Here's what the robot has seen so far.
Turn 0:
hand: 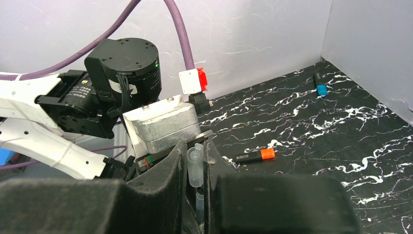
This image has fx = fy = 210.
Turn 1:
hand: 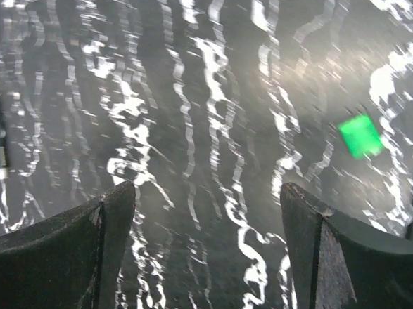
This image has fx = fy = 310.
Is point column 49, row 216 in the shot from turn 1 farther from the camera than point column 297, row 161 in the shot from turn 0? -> nope
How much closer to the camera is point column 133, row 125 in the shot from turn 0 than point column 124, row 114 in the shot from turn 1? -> 186 mm
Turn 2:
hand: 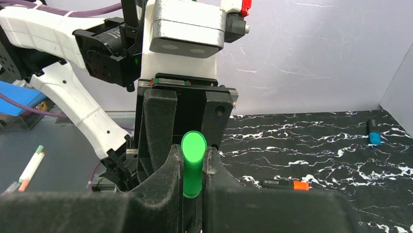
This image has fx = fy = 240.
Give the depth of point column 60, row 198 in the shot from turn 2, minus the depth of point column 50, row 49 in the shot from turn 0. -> -510 mm
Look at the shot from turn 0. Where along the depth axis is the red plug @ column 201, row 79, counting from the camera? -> about 162 mm
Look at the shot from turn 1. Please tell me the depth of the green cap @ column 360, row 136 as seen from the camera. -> about 253 mm
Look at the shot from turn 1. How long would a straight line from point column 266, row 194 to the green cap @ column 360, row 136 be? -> about 105 mm
